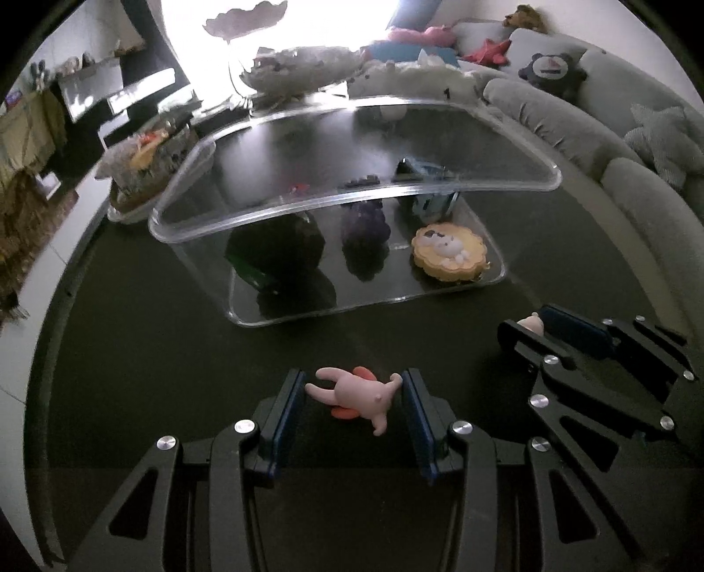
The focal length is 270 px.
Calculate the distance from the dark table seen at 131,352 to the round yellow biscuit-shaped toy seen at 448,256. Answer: ~0.269 m
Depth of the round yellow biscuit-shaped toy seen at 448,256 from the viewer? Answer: ~0.179 m
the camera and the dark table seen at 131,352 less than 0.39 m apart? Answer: yes
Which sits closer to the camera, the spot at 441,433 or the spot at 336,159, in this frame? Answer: the spot at 441,433
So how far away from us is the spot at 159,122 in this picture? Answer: ~0.319 m
